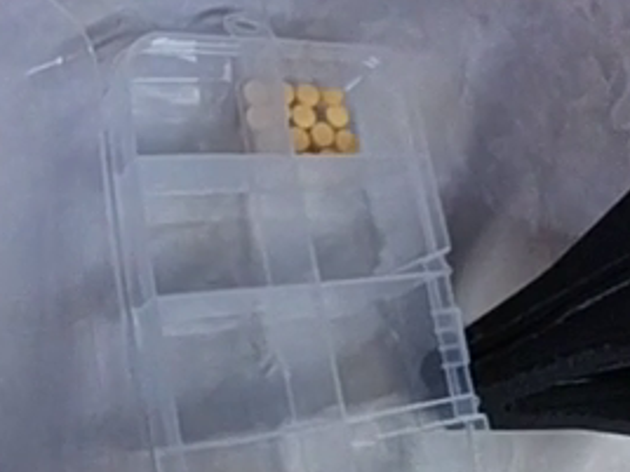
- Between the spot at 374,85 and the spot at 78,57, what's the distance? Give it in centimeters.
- 7.0 centimetres
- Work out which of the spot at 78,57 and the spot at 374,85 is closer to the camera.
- the spot at 78,57
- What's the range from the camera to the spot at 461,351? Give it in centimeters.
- 16.9 centimetres
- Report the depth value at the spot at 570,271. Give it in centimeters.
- 15.7 centimetres
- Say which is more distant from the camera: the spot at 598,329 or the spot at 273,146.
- the spot at 273,146
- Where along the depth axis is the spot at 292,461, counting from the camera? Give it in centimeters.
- 16.4 centimetres
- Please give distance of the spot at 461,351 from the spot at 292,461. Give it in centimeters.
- 4.2 centimetres
